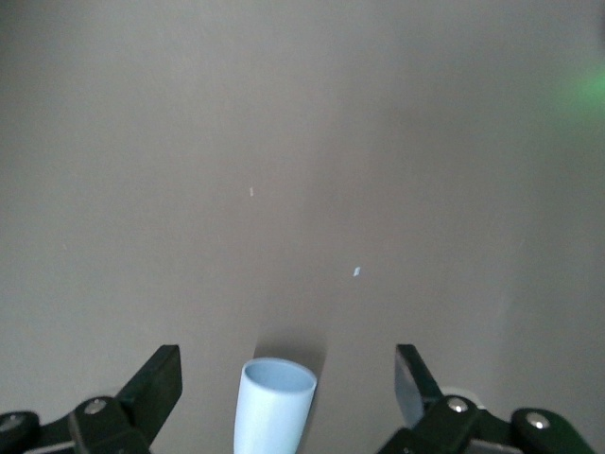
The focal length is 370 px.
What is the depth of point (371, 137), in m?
0.453
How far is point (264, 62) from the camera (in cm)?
43.8
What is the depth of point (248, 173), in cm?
42.7
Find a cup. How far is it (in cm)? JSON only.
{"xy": [274, 407], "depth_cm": 34.0}
